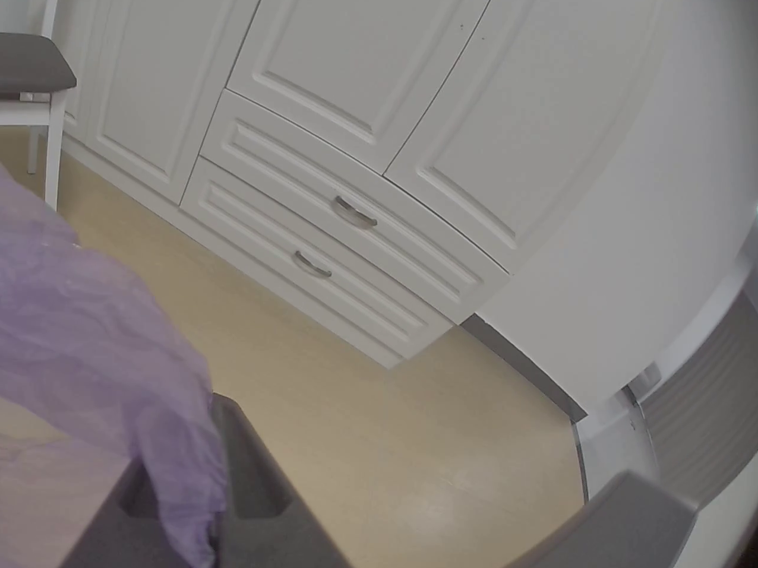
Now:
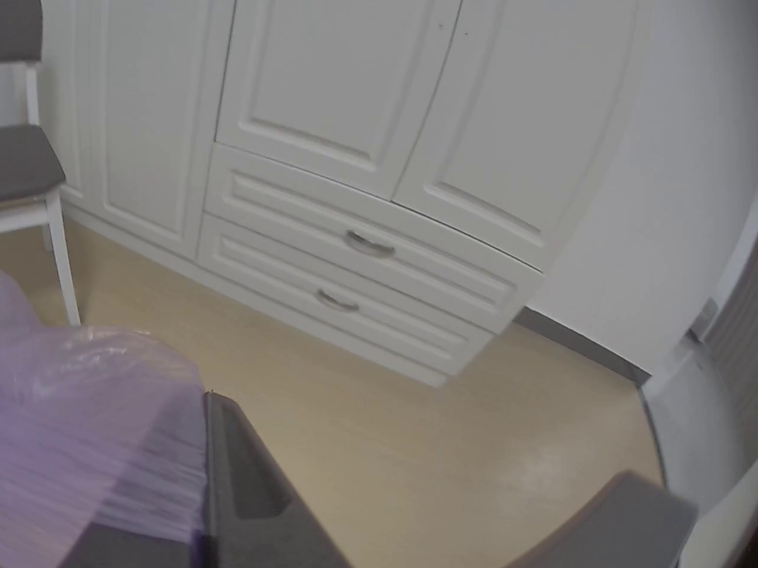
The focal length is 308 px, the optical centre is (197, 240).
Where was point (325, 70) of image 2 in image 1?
[346, 40]
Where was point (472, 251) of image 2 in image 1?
[448, 239]
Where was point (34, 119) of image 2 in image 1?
[47, 31]
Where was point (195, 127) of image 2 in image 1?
[209, 69]
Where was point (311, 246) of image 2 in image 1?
[298, 206]
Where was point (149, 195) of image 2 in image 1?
[146, 131]
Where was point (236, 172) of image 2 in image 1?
[239, 121]
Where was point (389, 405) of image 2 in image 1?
[345, 376]
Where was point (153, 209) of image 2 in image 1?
[147, 146]
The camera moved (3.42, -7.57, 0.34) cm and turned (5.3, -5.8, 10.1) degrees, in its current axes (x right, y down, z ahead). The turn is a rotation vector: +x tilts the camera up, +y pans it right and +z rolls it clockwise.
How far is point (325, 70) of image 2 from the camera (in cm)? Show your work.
In image 1: (346, 40)
Lens distortion: too large to triangulate
Estimated depth ~ 50.2 cm
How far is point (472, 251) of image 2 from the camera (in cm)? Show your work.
In image 1: (448, 239)
Lens distortion: too large to triangulate
Estimated depth ~ 49.7 cm
